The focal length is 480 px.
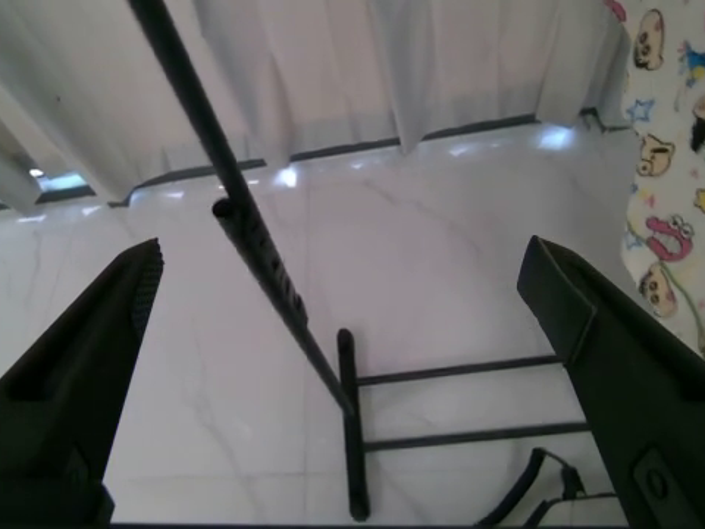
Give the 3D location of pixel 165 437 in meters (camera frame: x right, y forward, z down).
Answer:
(-0.426, 1.042, 0.395)

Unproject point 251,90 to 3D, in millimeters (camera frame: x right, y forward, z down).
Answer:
(-259, 1205, -449)

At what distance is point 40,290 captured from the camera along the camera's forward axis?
1.290 metres

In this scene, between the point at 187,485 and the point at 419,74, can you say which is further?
the point at 419,74

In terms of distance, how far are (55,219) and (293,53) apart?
919 millimetres

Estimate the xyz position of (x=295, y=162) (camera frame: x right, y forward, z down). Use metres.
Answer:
(-0.169, 1.407, -0.303)

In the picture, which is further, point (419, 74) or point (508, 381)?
point (419, 74)

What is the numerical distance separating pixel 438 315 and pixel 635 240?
598 mm

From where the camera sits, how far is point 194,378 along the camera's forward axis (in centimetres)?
110.7

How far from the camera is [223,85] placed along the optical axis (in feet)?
3.927

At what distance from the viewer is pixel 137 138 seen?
4.341 feet

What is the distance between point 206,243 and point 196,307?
20.3 cm

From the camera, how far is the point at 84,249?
4.421 feet

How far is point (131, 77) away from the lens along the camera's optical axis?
1.149 m

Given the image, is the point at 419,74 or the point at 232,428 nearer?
the point at 232,428

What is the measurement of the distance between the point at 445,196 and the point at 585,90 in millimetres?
429

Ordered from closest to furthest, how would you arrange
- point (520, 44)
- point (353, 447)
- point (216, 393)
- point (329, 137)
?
1. point (353, 447)
2. point (216, 393)
3. point (520, 44)
4. point (329, 137)

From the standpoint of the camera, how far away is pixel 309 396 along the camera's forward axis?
105.6cm

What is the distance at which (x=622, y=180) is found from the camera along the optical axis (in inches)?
48.95

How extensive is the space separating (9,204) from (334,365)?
43.57 inches

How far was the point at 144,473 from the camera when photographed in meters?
1.002

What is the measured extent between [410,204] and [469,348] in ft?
1.374

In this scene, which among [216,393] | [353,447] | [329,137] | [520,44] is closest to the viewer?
[353,447]
